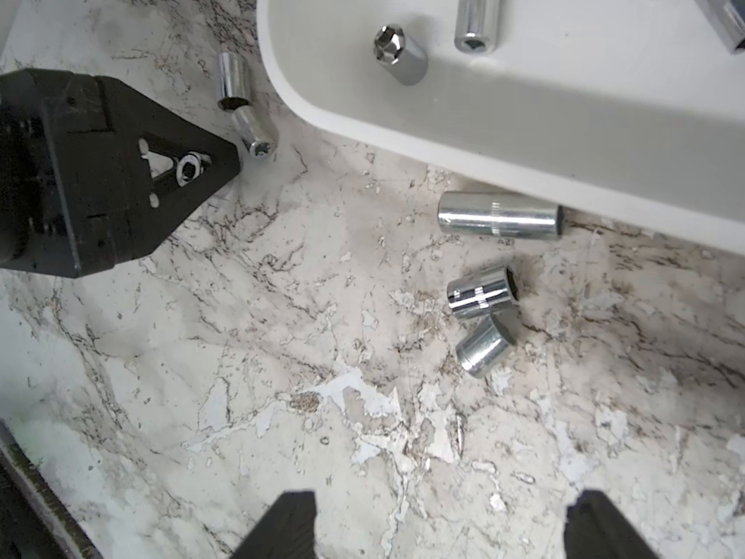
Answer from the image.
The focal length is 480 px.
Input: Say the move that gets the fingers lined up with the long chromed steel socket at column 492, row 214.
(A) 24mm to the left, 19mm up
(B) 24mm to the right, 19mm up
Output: B
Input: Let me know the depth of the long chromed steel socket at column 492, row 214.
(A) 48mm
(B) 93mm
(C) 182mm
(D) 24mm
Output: C
